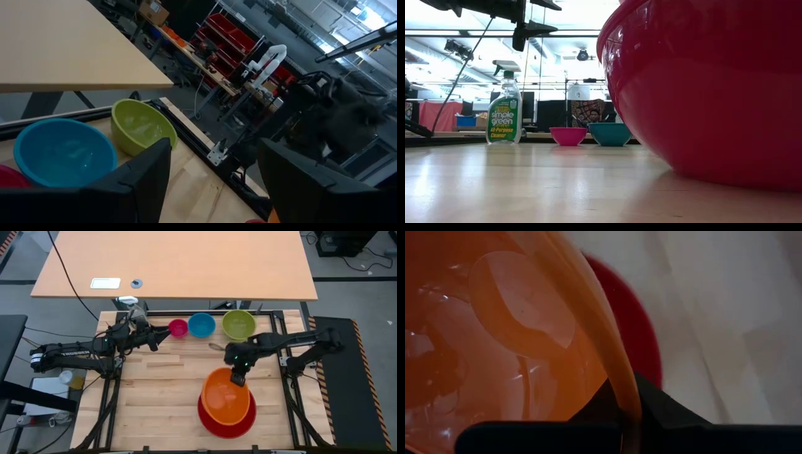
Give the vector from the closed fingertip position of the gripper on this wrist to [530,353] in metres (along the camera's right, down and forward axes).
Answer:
(-0.065, -0.011, 0.038)

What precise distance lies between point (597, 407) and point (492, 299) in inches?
4.66

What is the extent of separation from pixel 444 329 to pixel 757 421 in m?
0.34

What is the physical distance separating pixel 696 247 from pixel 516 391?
10.06 inches

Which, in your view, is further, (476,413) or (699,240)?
(699,240)

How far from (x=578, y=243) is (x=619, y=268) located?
0.08 metres

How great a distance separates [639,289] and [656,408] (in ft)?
0.78

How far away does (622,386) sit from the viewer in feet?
0.23

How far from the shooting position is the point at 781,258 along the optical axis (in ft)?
0.71

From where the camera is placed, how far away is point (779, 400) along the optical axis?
23.3 cm

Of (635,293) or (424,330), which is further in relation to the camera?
(635,293)

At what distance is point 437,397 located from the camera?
14.2 centimetres

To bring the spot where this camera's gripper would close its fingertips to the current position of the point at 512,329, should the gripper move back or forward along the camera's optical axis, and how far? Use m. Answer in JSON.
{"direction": "forward", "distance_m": 0.035}

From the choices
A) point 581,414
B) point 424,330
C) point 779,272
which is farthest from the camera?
point 779,272

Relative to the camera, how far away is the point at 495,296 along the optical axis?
13.9 centimetres

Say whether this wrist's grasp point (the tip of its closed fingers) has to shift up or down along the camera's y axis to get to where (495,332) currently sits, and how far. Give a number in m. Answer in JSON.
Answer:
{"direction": "up", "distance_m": 0.027}

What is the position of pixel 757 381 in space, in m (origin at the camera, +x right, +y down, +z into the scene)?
(0.183, 0.046, 0.239)

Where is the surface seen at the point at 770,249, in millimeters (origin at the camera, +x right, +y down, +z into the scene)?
(182, -103, 218)

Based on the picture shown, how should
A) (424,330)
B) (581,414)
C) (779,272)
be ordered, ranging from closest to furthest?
(581,414)
(424,330)
(779,272)

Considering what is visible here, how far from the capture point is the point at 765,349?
0.23 m

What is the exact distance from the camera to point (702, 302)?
0.25 m

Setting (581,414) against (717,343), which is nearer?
(581,414)

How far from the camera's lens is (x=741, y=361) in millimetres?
243

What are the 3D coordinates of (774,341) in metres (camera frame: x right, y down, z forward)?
(0.194, -0.001, 0.227)

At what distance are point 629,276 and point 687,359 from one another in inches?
5.52

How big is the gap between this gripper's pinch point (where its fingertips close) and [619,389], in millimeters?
40

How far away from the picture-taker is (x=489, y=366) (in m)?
0.15
